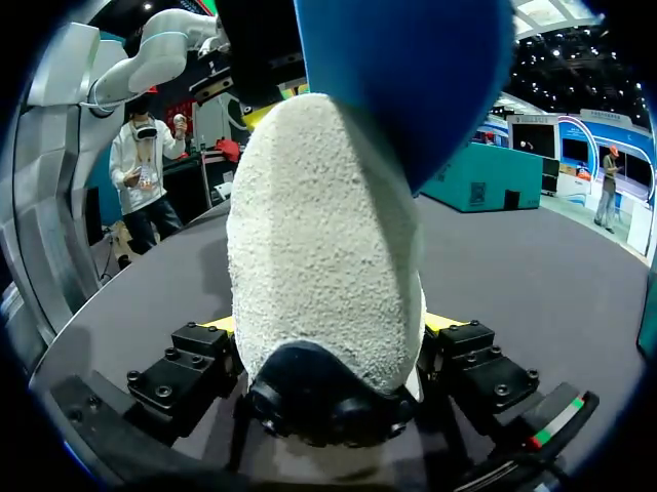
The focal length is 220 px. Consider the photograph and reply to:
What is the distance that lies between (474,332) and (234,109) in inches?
217.77

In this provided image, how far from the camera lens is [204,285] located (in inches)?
8.09

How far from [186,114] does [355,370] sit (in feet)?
18.958

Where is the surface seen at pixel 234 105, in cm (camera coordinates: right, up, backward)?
(-225.4, 309.0, -405.8)

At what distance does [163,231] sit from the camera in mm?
1187

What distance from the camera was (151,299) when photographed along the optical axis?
17.4 centimetres

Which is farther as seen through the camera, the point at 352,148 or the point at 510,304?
the point at 510,304

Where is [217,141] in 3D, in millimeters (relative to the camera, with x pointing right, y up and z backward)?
(-1291, 1079, -2063)

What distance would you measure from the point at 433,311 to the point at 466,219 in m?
0.265

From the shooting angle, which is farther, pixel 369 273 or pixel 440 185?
pixel 440 185

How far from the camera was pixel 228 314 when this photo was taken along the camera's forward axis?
162 mm

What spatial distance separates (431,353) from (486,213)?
0.407m

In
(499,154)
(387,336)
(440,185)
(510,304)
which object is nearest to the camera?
(387,336)

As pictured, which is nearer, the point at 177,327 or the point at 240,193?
the point at 240,193

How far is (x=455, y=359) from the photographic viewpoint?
0.058 m

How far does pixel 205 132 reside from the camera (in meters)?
3.973

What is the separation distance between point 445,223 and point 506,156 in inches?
9.18

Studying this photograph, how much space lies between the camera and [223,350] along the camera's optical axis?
0.225 ft

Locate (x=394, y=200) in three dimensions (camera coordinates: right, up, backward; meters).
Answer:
(0.018, 0.010, -0.058)

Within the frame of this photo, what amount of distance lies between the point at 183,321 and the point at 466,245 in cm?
32.8

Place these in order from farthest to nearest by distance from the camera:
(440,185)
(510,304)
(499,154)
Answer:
(440,185), (499,154), (510,304)

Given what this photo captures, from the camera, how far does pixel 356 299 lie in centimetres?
5.4

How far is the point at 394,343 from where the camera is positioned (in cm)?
5.4
